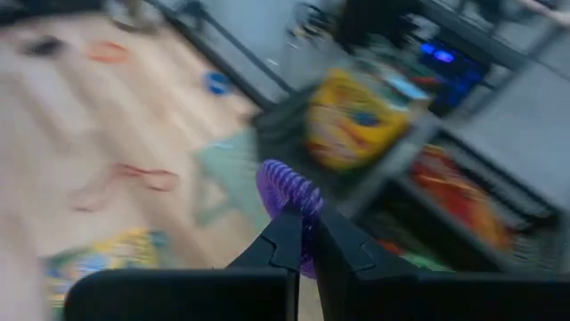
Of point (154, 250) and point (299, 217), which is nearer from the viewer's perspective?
point (299, 217)

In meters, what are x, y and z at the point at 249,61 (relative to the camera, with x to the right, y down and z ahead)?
(-0.233, -0.723, 2.060)

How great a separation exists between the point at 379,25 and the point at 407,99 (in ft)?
7.331

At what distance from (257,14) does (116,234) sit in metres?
2.565

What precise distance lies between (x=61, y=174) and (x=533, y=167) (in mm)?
2785

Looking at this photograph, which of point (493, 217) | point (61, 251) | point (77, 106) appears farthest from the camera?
point (77, 106)

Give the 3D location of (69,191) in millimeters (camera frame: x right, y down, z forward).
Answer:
(-280, 38, 374)

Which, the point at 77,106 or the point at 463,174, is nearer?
the point at 463,174

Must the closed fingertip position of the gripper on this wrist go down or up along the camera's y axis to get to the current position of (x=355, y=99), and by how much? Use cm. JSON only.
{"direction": "up", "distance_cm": 7.2}

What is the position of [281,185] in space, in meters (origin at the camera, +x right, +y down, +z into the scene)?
(0.000, 0.009, 0.112)

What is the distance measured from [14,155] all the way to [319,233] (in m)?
0.478

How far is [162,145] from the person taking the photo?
0.452 meters

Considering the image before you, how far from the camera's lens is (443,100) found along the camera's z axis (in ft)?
7.398

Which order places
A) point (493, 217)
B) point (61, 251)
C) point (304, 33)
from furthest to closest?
point (304, 33)
point (61, 251)
point (493, 217)

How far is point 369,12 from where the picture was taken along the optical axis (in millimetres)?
2147

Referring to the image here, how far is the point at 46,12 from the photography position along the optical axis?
22.16 inches

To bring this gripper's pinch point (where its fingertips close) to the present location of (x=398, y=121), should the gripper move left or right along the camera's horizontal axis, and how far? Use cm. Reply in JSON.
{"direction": "right", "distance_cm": 8.5}

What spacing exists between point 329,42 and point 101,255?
2.510m

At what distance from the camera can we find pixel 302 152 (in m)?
0.307

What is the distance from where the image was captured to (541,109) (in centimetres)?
274.9

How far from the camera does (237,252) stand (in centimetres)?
38.1

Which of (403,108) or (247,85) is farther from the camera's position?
(247,85)

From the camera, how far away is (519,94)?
2832 mm

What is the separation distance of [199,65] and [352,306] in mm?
609

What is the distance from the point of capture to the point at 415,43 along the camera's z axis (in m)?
2.278

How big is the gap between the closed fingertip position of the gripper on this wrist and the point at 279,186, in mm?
15

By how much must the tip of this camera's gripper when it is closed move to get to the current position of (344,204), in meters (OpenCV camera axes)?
(0.036, 0.014, 0.109)
